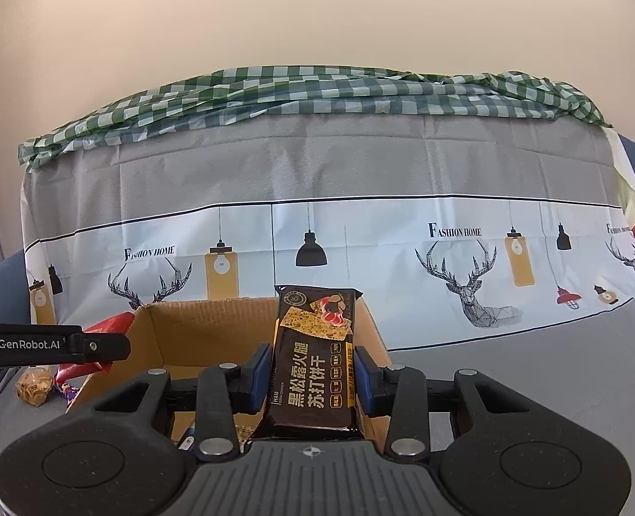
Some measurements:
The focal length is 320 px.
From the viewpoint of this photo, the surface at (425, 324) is 55.3 centimeters away.
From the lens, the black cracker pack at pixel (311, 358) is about 12.2 centimeters away.
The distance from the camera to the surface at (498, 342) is 47.6 centimeters.
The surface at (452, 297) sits 58.8 centimeters from the camera.
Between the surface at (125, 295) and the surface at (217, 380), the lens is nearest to the surface at (217, 380).
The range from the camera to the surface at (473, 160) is 63.2 centimeters.
